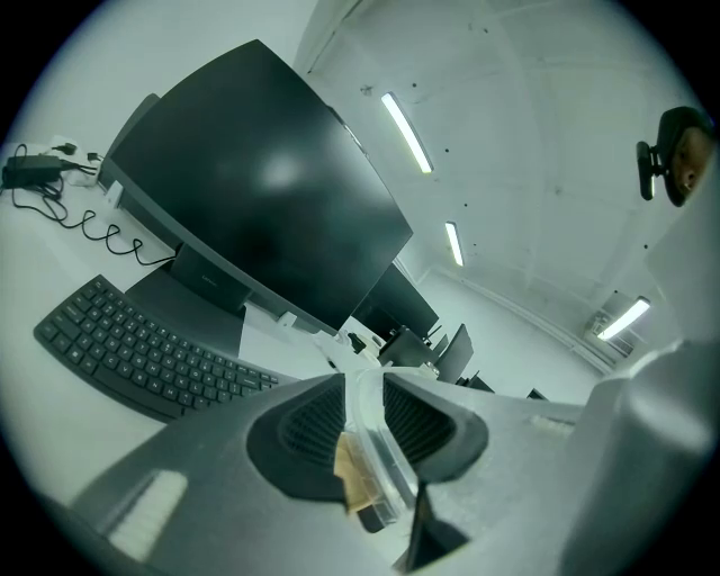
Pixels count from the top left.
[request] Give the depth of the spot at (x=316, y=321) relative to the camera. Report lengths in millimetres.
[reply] 330 millimeters
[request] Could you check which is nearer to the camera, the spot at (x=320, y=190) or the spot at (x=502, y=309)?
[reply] the spot at (x=320, y=190)
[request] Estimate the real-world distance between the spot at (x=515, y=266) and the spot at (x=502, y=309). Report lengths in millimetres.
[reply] 914 millimeters
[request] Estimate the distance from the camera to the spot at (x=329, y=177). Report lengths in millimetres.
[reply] 250 millimeters
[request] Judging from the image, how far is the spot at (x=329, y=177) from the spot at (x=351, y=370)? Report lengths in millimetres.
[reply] 484 millimeters
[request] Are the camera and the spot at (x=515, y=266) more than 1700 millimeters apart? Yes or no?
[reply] yes
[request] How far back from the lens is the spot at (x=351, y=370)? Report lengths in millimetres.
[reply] 474 millimeters
